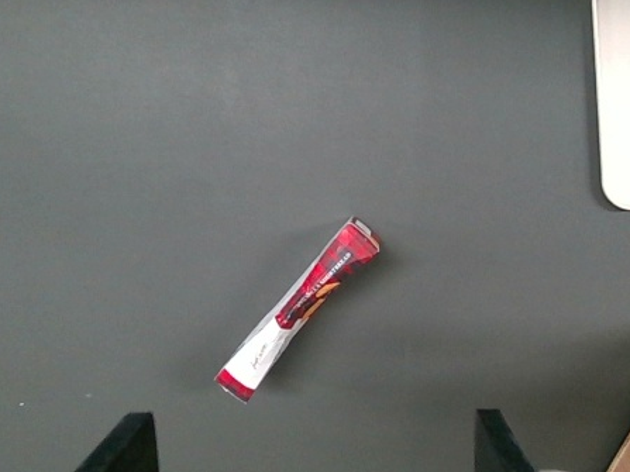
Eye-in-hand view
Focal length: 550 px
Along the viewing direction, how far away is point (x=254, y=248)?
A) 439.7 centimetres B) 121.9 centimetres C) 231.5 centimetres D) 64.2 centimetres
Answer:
D)
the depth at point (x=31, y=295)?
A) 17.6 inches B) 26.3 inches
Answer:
B)
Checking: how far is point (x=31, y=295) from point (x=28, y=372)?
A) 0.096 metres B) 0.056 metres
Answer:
A)
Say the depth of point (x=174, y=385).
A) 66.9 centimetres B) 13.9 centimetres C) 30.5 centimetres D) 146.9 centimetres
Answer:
A)
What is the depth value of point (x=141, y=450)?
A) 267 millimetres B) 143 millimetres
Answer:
B)
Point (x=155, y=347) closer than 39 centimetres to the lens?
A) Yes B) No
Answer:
B)
